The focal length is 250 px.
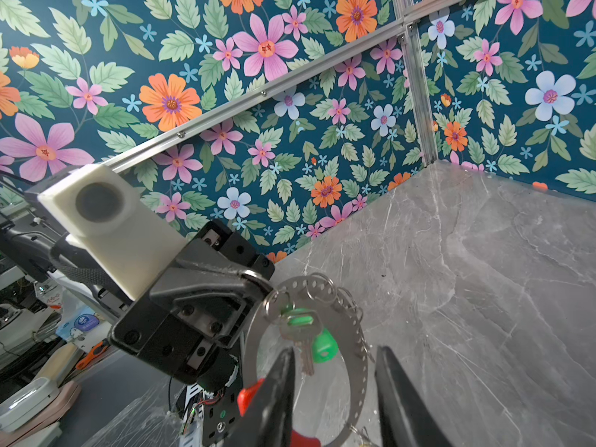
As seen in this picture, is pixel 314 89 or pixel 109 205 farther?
pixel 314 89

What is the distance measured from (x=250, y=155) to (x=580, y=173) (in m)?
0.741

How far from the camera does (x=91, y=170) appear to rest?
0.160m

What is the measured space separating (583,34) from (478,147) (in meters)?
0.304

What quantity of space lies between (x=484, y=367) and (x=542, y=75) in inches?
20.14

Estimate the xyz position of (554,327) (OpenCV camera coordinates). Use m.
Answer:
(0.354, 0.137, 0.302)

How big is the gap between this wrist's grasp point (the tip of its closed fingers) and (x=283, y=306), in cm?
5.4

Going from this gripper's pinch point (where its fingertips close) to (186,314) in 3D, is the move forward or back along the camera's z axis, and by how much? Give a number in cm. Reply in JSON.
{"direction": "forward", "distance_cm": 8.1}

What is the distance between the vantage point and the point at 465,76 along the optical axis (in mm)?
565

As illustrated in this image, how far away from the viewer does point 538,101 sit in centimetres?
43.6

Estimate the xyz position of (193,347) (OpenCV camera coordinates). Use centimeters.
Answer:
(-7.2, 8.2, 19.3)

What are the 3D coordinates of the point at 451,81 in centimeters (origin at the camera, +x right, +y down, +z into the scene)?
(40.9, -35.5, 60.6)

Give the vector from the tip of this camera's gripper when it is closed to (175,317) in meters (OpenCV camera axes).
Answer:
(-0.092, 0.010, 0.086)

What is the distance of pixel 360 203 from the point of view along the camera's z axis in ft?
2.736

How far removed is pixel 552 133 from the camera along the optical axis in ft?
1.433

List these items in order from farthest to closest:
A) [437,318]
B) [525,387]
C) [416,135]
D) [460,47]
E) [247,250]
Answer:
[416,135] → [460,47] → [437,318] → [525,387] → [247,250]

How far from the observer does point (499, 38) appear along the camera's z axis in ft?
1.483

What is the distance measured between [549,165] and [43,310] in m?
1.683

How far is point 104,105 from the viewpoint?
1.923ft

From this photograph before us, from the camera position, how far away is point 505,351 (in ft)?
1.032

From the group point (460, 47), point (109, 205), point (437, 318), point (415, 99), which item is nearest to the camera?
point (109, 205)

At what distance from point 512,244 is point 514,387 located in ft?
0.811

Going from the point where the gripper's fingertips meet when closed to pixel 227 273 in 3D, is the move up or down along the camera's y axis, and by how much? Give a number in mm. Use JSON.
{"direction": "up", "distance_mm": 21}

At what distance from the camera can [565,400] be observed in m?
0.252

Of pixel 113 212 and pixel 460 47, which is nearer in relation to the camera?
pixel 113 212

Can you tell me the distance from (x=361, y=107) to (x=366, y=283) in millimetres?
485

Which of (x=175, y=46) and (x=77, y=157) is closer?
(x=175, y=46)
